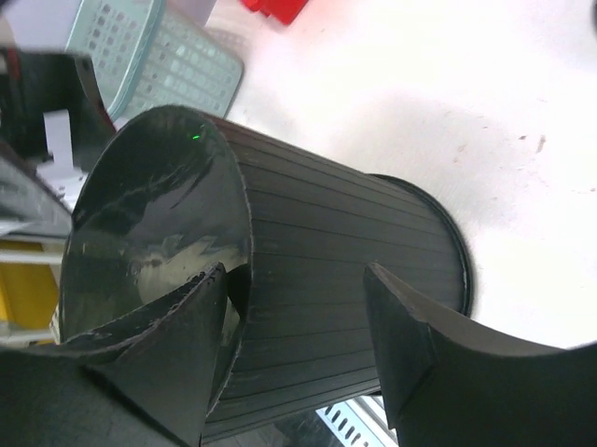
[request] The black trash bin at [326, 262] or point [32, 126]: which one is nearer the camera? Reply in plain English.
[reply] Depth-wise, of the black trash bin at [326, 262] and point [32, 126], the nearer is the black trash bin at [326, 262].
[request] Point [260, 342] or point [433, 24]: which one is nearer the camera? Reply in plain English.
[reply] Depth-wise, of point [260, 342] and point [433, 24], the nearer is point [260, 342].
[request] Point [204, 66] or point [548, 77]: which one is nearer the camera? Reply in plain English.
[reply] Depth-wise, of point [204, 66] and point [548, 77], the nearer is point [548, 77].
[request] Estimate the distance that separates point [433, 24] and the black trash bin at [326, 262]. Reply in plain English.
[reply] Point [433, 24] and the black trash bin at [326, 262] are 35.0 centimetres apart.
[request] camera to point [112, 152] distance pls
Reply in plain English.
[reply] Point [112, 152] lies at roughly 22.9 centimetres from the camera.
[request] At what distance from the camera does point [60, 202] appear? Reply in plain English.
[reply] The depth of point [60, 202] is 23.8 centimetres.
